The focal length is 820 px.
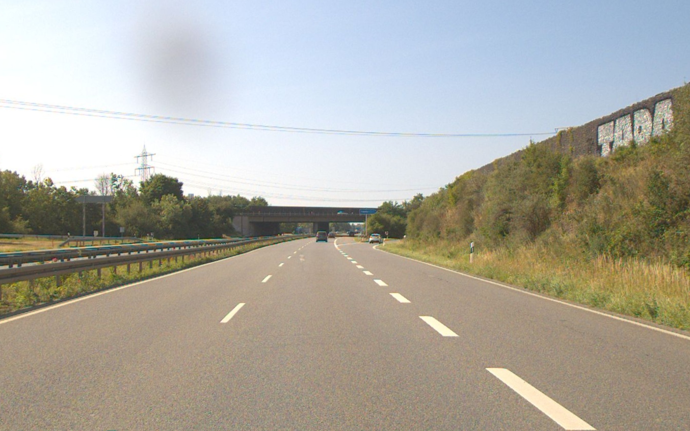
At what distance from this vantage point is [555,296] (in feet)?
69.2

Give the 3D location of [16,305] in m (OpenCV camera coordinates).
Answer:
(-6.52, 1.71, 16.16)

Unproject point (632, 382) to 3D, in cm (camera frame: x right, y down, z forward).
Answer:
(301, 167, 865)

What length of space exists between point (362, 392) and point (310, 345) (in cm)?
331

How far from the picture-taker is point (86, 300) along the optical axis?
688 inches

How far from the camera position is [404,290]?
22199 millimetres

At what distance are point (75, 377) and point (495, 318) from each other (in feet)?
28.8

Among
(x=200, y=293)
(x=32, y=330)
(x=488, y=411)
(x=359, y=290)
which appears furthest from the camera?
(x=359, y=290)

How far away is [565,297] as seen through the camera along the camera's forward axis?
819 inches

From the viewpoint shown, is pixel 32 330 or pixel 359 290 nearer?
pixel 32 330

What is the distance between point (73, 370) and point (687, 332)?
962cm

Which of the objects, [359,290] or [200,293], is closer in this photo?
[200,293]

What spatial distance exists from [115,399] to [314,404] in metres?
1.77

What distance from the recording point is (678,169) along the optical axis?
85.0 feet

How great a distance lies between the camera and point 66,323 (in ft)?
43.5

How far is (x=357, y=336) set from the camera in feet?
39.9

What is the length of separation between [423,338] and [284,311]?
173 inches

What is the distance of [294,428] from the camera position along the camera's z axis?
640 cm

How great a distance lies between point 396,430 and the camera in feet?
20.7

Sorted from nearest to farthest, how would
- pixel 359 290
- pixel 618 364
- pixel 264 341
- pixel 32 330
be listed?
pixel 618 364 → pixel 264 341 → pixel 32 330 → pixel 359 290

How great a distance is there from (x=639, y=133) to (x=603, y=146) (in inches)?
184

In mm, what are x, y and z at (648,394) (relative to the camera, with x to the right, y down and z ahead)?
(2927, 1644, 7964)

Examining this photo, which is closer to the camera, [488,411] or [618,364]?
[488,411]
